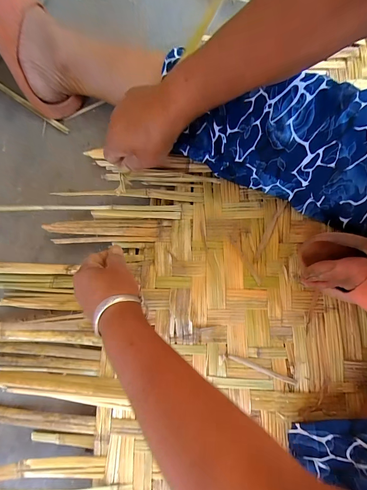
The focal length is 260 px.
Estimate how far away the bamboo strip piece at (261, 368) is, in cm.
34.3
